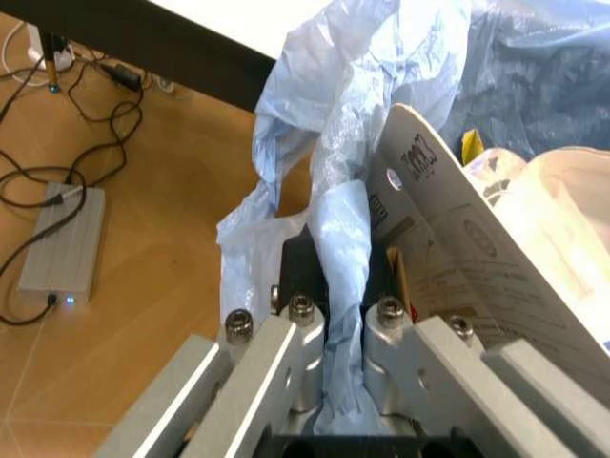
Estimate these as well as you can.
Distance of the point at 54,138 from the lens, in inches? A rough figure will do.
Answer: 37 in
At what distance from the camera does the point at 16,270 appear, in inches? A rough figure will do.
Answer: 29 in
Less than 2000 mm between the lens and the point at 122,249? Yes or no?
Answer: yes
